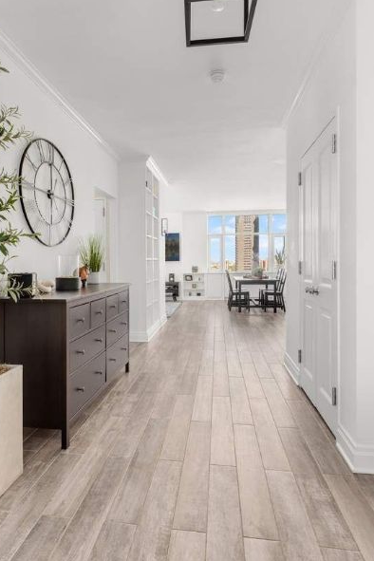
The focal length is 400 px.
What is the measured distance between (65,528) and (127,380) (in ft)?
6.95

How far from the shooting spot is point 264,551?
5.29ft

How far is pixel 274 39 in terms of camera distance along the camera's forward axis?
8.49 ft

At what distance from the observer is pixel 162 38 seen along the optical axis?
2.53 meters

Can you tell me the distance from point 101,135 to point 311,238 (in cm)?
268

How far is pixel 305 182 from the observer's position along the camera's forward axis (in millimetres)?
3335

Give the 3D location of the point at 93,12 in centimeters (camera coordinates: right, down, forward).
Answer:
(-54, -156, 223)

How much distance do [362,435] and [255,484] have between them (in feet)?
2.08

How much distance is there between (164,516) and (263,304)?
778cm

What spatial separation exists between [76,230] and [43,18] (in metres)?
1.97

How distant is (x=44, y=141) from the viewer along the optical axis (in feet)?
10.3

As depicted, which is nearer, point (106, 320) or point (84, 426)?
point (84, 426)

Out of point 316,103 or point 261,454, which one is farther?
point 316,103

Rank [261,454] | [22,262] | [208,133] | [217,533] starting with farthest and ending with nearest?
[208,133] → [22,262] → [261,454] → [217,533]

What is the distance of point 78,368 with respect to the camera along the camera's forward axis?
104 inches

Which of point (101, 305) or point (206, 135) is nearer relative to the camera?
point (101, 305)

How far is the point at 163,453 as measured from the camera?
94.3 inches

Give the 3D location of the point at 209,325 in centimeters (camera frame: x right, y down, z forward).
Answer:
(39, 78, 716)

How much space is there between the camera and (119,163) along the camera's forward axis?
550 centimetres

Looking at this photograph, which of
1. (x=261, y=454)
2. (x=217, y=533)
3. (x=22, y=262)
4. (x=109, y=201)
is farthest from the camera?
(x=109, y=201)

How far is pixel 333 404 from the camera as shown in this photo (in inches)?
103

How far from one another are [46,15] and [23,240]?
4.77ft

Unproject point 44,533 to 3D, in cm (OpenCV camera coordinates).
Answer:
(-59, 104, 168)
